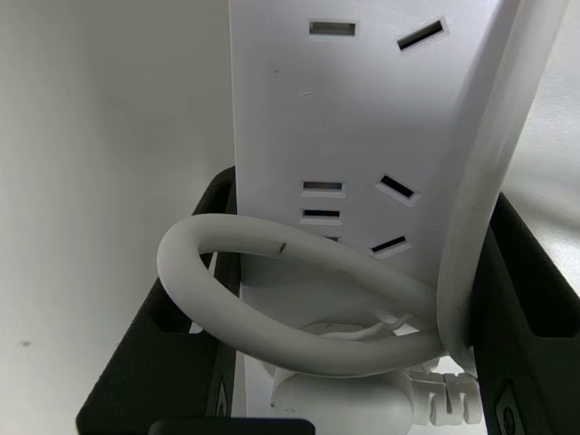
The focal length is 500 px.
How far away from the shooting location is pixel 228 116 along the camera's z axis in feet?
0.515

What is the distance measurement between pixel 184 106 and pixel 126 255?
0.201 feet

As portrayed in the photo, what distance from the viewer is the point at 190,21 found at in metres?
0.145

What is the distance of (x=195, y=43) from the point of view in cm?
14.8

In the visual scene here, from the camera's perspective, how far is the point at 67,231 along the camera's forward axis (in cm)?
17.9

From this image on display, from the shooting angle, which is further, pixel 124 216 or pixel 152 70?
pixel 124 216

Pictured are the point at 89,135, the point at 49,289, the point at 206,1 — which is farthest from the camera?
the point at 49,289

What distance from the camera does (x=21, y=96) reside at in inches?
6.22

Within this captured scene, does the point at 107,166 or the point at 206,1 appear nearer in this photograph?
the point at 206,1

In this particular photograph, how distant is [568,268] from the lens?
174 mm

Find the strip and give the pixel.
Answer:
(345, 100)

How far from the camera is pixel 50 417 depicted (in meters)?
0.222

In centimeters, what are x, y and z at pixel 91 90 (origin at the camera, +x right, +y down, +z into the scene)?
(-6.2, -4.0, 15.6)

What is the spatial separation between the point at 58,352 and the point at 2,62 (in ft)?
0.377

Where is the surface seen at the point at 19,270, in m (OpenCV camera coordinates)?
(-0.101, 0.020, 0.188)

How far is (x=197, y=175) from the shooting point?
16.7 cm

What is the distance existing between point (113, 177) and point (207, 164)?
1.30 inches

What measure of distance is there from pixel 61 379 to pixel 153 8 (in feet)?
0.512
